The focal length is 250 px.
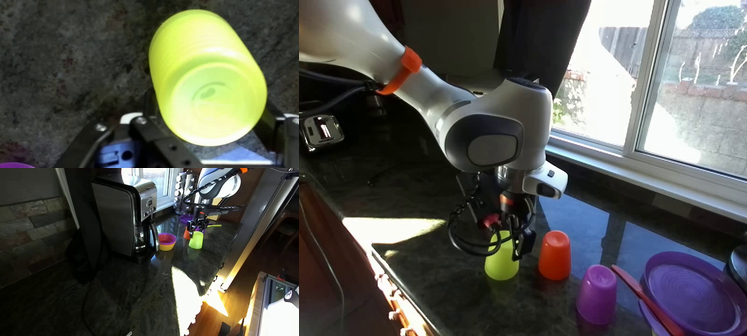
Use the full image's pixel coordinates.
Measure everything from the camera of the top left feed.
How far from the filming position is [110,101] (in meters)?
0.22

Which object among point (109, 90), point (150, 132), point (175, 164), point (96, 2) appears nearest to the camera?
point (175, 164)

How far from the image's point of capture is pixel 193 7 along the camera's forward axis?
204 millimetres

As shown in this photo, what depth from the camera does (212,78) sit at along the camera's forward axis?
125 mm

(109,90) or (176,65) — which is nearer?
(176,65)

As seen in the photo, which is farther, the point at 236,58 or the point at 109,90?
the point at 109,90

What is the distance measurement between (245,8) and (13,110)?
0.702 feet

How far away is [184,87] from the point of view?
12.7cm

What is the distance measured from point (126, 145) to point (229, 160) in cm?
16.3

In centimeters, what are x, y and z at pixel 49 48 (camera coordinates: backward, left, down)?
(-20.8, 8.2, -2.9)

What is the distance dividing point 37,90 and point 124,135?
0.424 feet

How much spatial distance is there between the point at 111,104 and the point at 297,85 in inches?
6.61

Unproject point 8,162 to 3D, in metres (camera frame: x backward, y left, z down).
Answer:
(-0.233, 0.127, 0.071)

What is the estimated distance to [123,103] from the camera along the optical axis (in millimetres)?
224

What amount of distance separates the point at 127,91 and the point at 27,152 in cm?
10.7

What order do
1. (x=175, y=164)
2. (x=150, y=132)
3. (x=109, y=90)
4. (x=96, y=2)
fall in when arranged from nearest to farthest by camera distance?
(x=175, y=164)
(x=150, y=132)
(x=96, y=2)
(x=109, y=90)

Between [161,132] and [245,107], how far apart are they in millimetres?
49

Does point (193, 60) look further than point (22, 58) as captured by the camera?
No

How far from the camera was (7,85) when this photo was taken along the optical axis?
21.5 centimetres

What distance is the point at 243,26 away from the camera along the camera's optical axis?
209mm

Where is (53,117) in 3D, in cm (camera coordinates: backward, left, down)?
(-22.4, 8.4, 2.9)

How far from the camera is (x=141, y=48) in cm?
21.1

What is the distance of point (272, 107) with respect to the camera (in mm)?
138
